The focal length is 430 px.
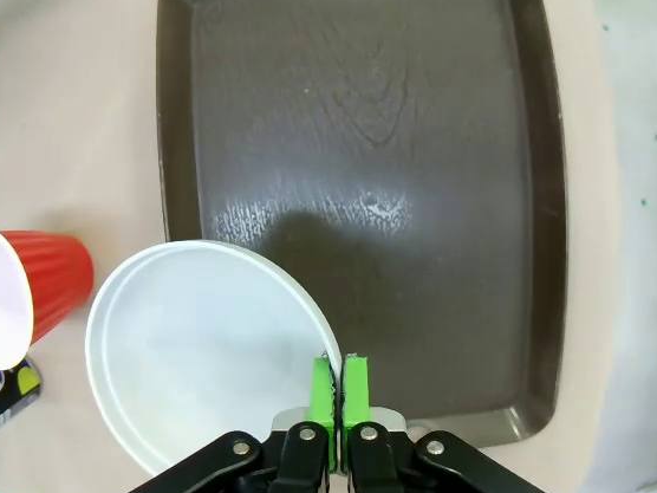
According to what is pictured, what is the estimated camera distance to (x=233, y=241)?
311mm

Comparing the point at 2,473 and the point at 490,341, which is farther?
the point at 2,473

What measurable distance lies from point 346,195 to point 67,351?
11.12 inches

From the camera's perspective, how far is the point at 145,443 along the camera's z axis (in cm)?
17.5

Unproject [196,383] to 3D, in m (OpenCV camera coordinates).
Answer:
(-0.059, 0.061, 0.179)

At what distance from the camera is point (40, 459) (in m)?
0.349

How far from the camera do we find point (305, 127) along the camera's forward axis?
0.299 meters

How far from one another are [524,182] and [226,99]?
23.0 centimetres

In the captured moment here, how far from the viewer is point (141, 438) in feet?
0.574

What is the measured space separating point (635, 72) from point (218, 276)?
1531 mm

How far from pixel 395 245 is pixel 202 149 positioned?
0.519 ft

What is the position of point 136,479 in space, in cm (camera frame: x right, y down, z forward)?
(-18.9, 22.4, 34.6)

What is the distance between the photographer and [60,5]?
0.295 m

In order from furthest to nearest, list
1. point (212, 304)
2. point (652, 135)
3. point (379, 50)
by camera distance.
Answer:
1. point (652, 135)
2. point (379, 50)
3. point (212, 304)

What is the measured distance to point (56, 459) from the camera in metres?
0.348

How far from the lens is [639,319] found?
1.190 metres

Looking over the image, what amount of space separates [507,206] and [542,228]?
0.108 ft

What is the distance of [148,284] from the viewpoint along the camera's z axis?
0.164 m

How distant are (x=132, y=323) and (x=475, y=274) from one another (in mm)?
239

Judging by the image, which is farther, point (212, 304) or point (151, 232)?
point (151, 232)

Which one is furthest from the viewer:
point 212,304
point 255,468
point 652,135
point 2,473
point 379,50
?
point 652,135

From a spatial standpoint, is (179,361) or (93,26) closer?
(179,361)

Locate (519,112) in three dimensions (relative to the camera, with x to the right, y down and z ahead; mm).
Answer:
(144, -103, 293)
